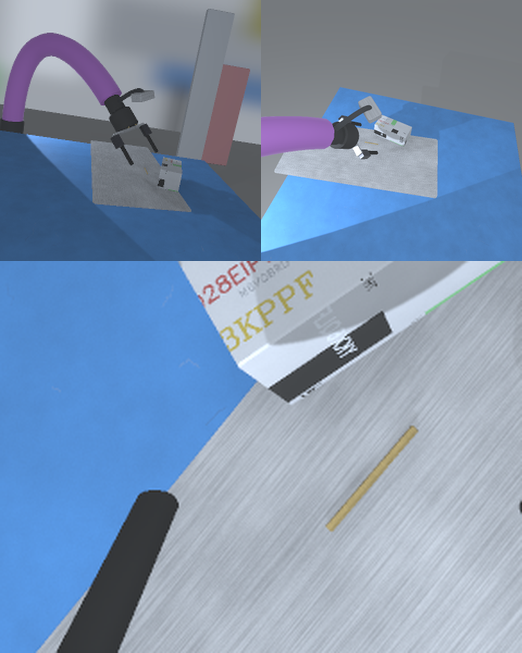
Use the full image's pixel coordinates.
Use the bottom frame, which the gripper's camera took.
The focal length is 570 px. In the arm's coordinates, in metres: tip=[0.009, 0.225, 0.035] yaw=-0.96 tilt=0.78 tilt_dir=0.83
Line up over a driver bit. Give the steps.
Driver bit: at (370, 478)
Where the gripper would land, going straight down: (372, 511)
Error right in the image: about 0.000 m
Error up in the image: about 0.011 m
Image right, in the arm's axes = (cos(yaw), sin(yaw)) = (cos(-0.96), sin(-0.96)) = (0.574, -0.819)
Image up, in the arm's axes = (-sin(yaw), cos(yaw)) = (0.819, 0.574)
Move = error right * image right + error up * image up = 0.000 * (0.574, -0.819) + 0.011 * (0.819, 0.574) = (0.009, 0.006) m
Target = tip + move = (0.009, 0.225) + (0.009, 0.006) = (0.018, 0.231) m
Distance to move = sqrt(0.009^2 + 0.006^2) = 0.011 m
Lined up before the move (within 0.02 m)? 0.011 < 0.02, so yes
